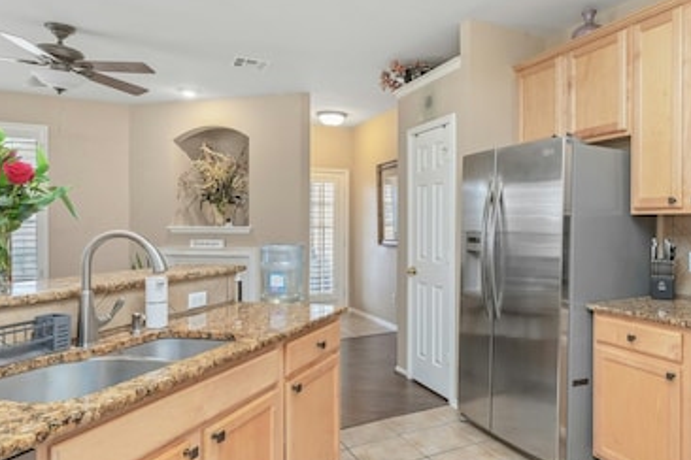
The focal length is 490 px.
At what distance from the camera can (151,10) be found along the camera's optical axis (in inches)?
140

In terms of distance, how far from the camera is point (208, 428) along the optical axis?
1.59 meters

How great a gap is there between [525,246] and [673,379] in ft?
3.12

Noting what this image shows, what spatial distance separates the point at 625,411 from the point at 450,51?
9.76 feet

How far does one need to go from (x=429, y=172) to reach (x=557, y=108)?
1.16 metres

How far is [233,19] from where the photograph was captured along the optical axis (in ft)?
11.9

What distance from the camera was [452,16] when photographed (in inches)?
127

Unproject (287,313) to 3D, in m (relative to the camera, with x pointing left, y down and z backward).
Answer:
(0.23, 0.38, -2.33)

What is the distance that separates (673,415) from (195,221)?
207 inches

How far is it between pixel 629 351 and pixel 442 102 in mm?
2192

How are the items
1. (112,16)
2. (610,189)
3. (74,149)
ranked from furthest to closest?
(74,149), (112,16), (610,189)

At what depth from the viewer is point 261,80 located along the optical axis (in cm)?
507

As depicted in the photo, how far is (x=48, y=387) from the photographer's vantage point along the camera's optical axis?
5.49 feet

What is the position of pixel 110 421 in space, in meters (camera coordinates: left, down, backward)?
(0.52, 0.44, -1.26)

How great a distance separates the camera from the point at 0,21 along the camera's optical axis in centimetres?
390

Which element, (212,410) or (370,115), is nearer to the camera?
(212,410)

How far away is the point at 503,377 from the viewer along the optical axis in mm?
2686

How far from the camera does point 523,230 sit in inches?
99.2

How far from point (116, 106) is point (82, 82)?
86.3 inches

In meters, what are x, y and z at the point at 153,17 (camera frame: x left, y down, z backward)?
(1.25, -1.46, -3.69)

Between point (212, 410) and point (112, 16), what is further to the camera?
point (112, 16)

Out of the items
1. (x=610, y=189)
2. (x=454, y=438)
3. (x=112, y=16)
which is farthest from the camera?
(x=112, y=16)

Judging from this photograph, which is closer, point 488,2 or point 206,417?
point 206,417
